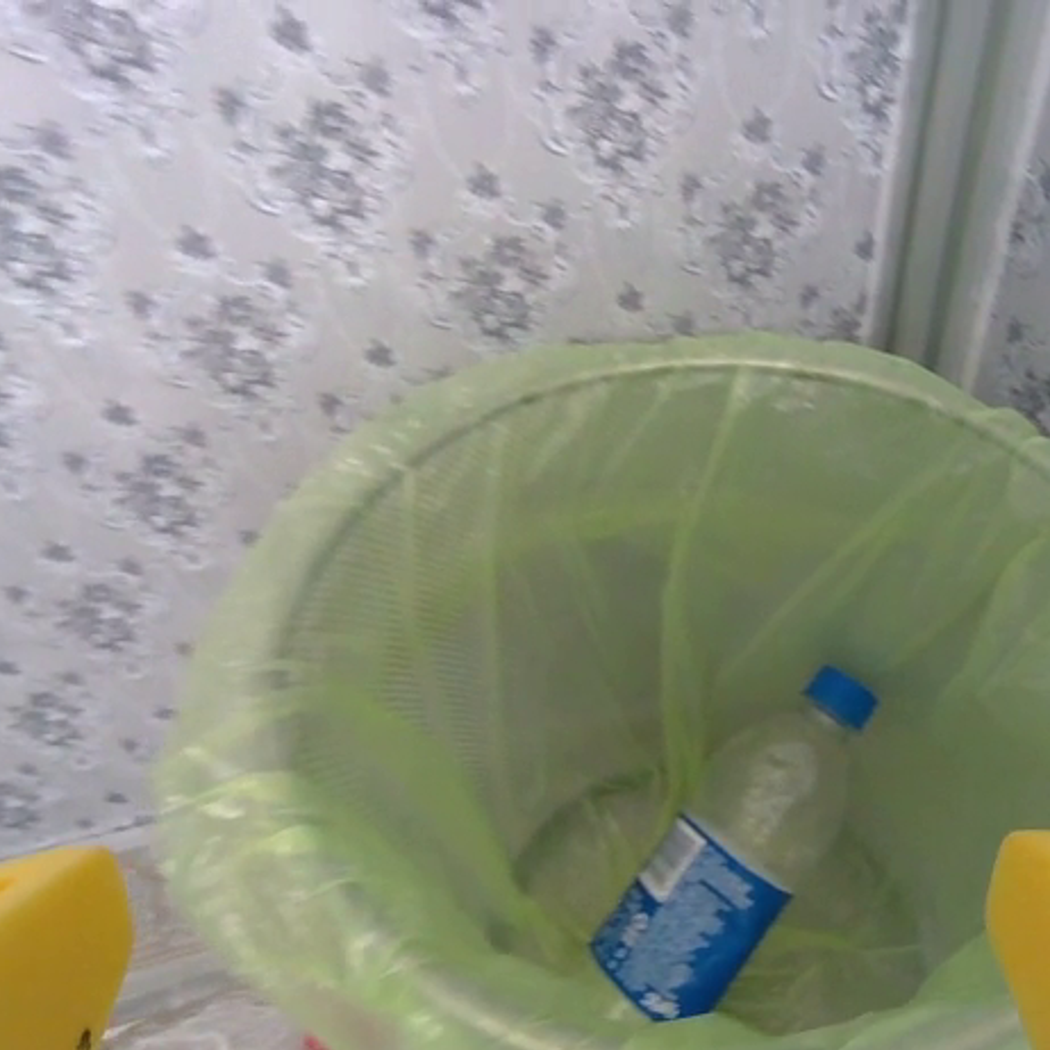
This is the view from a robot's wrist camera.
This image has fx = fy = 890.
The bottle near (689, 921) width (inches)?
Somewhere near 2.2in.
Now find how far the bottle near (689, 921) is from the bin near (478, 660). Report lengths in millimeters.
About 146mm apart.
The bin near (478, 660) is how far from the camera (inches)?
Looks like 15.0in.
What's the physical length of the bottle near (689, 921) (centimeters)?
Around 17.1cm, longest side.
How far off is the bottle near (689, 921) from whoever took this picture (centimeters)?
Close to 38.2cm.
